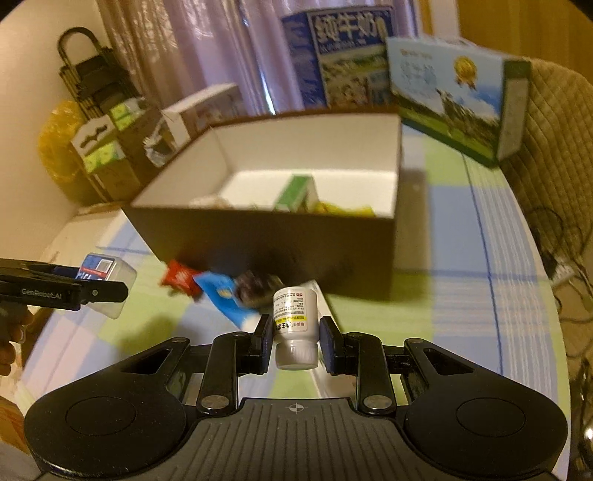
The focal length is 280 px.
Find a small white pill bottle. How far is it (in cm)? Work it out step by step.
Position in the image: (294, 326)
Opposite edges: (294, 286), (299, 370)
Span in the image = √((299 − 294)² + (370 − 286)²) = 84 px
Real span ≈ 4.3 cm
Distance = focal length × real span ÷ span in the image = 280 × 4.3 ÷ 84 = 14.3 cm
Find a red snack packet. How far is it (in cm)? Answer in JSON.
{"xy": [180, 278], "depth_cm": 34.5}
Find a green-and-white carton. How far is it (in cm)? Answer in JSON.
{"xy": [296, 193], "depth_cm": 34.4}
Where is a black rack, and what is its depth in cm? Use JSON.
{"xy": [92, 84], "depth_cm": 118.0}
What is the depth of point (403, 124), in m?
0.54
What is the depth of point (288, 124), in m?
0.41
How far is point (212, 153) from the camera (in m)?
0.48
